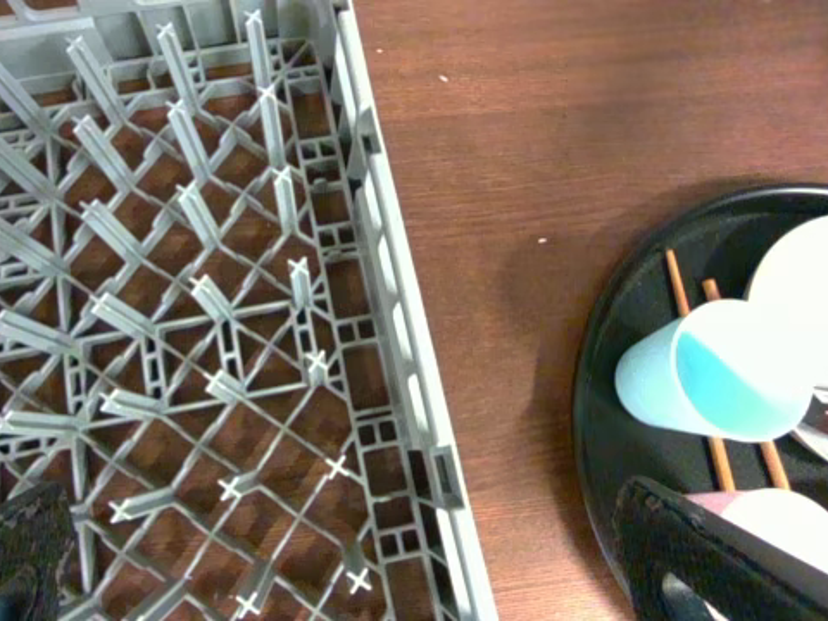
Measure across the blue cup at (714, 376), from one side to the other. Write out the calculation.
Real size ~ 7.5 cm
Edges: (705, 435), (726, 300)
Size in pixels = sqrt((726 - 705)**2 + (435 - 300)**2) = 137 px
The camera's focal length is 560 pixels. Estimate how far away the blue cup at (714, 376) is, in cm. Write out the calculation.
Depth = focal length * real size / size in pixels = 560 * 7.5 / 137 = 30.7 cm
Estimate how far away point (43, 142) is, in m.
0.398
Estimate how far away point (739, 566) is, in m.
0.066
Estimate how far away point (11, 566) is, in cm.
7.9
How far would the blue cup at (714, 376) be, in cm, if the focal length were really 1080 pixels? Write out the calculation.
Depth = focal length * real size / size in pixels = 1080 * 7.5 / 137 = 59.1 cm
